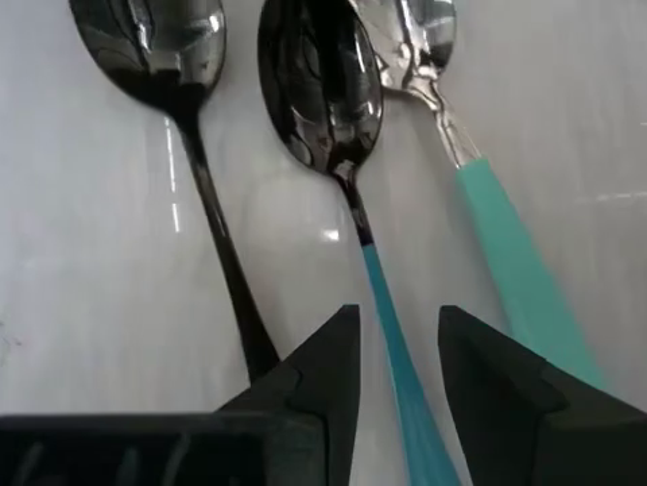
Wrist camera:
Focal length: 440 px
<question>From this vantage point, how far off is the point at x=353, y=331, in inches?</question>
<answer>It's 3 in away.</answer>
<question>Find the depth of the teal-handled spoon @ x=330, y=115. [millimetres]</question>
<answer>Depth: 114 mm.</answer>
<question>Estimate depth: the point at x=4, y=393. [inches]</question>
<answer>About 5 in from the camera.</answer>
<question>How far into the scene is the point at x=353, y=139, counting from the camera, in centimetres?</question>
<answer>Somewhere near 12 cm.</answer>
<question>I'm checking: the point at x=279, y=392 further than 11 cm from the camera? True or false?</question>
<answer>False</answer>
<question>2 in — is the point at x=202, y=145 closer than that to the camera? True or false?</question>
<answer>False</answer>
